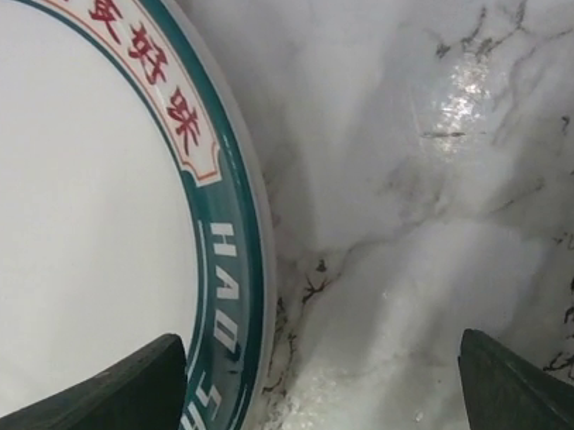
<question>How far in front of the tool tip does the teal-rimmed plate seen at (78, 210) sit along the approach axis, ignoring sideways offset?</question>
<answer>Approximately 0.041 m.</answer>
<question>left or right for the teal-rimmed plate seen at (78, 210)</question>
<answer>Left.</answer>
